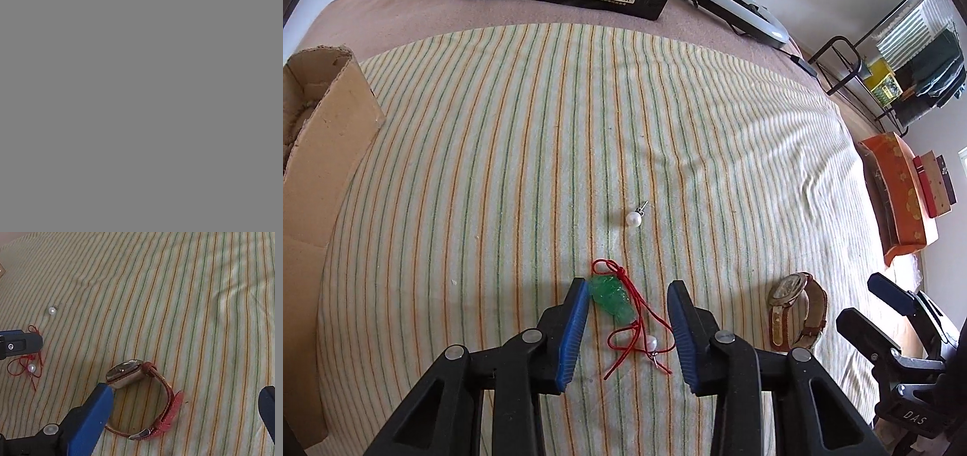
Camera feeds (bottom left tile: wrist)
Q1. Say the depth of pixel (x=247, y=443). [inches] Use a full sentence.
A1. Pixel (x=247, y=443) sits 5.1in from the camera.

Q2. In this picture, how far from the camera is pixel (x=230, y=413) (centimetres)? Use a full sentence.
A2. Relative to the camera, pixel (x=230, y=413) sits at a depth of 14.3cm.

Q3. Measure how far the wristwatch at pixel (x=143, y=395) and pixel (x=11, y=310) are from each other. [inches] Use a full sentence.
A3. The direct distance between the wristwatch at pixel (x=143, y=395) and pixel (x=11, y=310) works out to 8.5in.

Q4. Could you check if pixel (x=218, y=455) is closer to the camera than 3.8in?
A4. Nope.

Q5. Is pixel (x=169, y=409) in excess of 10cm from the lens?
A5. Yep.

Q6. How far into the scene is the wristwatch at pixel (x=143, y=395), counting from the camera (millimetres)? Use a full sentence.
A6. In this image, the depth of the wristwatch at pixel (x=143, y=395) is roughly 169mm.

